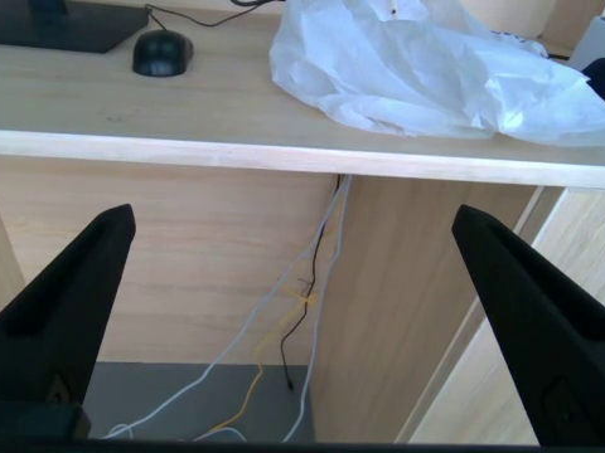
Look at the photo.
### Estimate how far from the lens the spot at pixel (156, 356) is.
1167 mm

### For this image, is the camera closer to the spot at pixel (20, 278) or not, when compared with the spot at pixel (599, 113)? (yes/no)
no

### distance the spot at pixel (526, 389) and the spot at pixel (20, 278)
1099 mm

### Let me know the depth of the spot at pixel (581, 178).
333 mm

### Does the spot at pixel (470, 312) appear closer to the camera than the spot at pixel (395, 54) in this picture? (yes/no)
no

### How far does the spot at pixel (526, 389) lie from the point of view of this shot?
97 mm

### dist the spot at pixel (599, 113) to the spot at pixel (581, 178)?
78 mm

